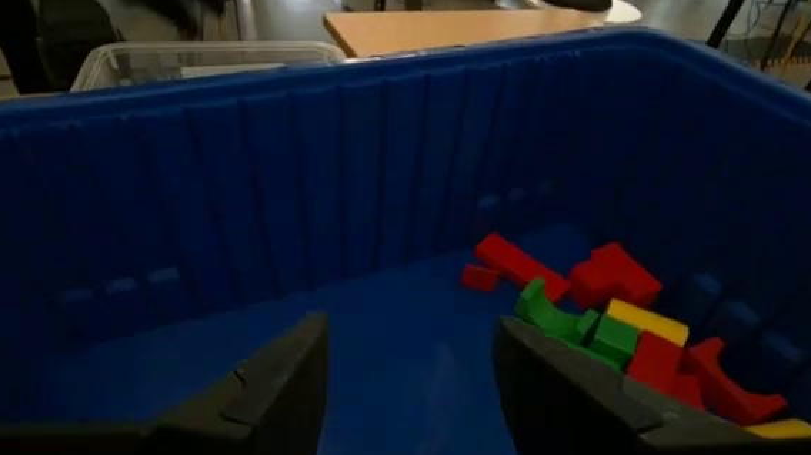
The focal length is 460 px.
<question>Would you need to subtract from the yellow block at [671, 330]'s x-coordinate to reach the centre's x?
a) yes
b) no</question>
<answer>a</answer>
<question>Which direction in the picture, right or left, would the long red block at [748, 408] travel if it were pushed directly away from the gripper?
a) right
b) left</question>
<answer>a</answer>
<question>Rotate the picture 90 degrees clockwise: which edge, bottom or top, is the long red block at [748, 408] now closer to?
a) top
b) bottom</question>
<answer>b</answer>
<question>If the picture loses rows of pixels from its top, does the yellow block at [671, 330] outlast the long red block at [748, 408]?
a) no
b) yes</question>
<answer>a</answer>
